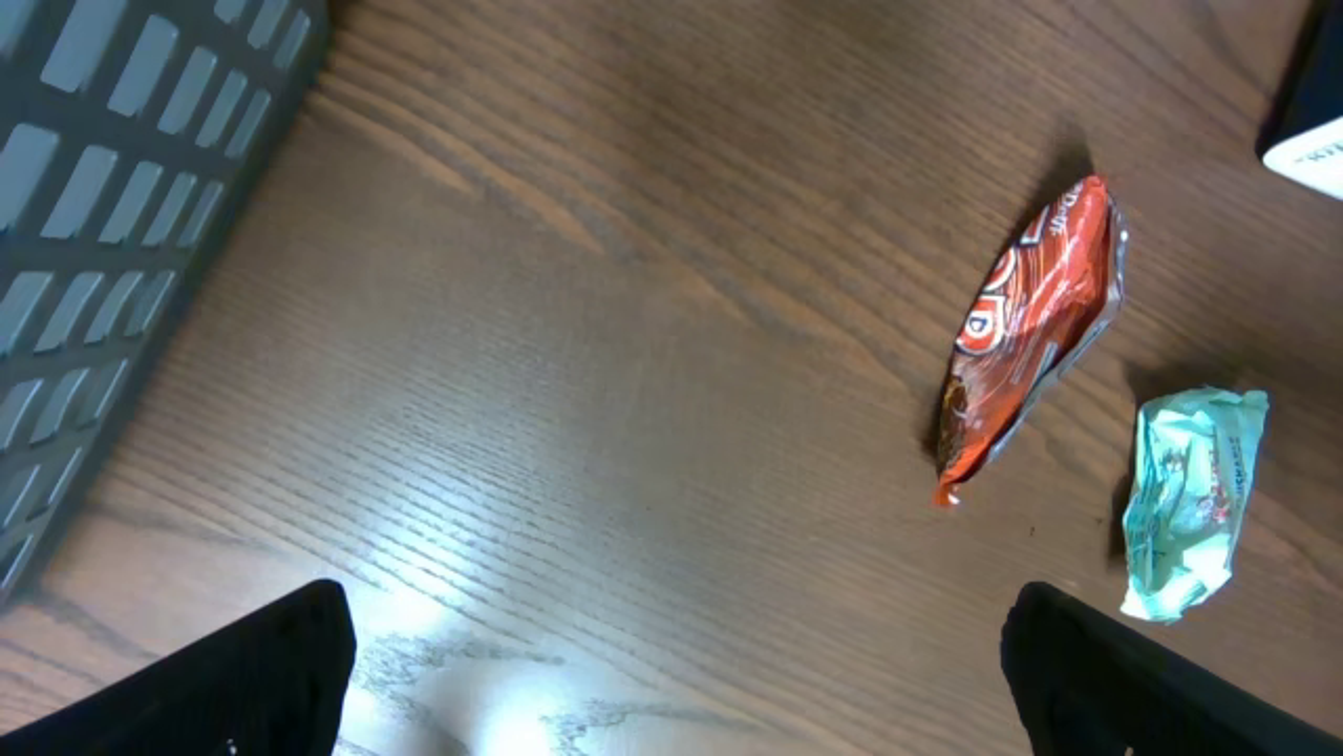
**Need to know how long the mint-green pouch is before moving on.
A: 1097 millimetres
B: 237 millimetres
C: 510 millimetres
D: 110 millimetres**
D

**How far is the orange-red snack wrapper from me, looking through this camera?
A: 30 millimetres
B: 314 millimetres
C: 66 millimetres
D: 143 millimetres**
B

